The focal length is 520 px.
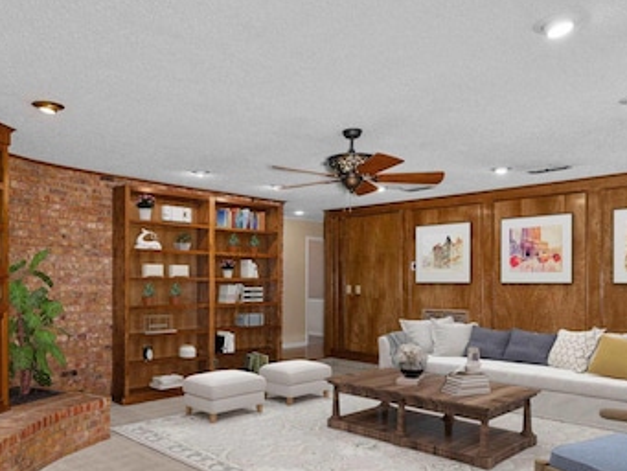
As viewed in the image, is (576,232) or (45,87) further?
(576,232)

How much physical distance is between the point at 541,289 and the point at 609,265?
2.51 ft

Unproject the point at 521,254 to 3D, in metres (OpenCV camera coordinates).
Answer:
(2.57, 0.28, 6.91)

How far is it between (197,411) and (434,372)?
8.95 ft

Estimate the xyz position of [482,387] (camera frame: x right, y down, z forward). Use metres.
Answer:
(1.33, 1.22, 4.22)

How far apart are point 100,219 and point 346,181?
304 cm

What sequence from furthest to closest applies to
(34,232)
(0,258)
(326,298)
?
(326,298) → (34,232) → (0,258)

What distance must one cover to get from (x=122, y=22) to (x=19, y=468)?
9.26 feet

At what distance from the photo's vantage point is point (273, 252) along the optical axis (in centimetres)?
751

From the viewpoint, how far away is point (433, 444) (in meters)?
3.96

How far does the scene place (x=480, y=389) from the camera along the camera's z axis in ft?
13.8

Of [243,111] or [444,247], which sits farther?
[444,247]

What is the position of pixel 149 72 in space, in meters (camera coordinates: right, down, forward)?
(-0.94, -0.91, 3.00)

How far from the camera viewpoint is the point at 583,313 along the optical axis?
640cm

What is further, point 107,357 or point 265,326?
point 265,326

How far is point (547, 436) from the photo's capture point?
4.49 m

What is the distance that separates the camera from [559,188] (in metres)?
6.67

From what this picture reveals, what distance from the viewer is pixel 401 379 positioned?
15.4 feet

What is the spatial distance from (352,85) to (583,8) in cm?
122

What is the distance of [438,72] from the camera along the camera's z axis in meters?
3.15

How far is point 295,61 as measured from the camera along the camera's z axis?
291 centimetres

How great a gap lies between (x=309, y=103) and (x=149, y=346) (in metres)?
3.80

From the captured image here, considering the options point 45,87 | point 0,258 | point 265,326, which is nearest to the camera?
point 45,87
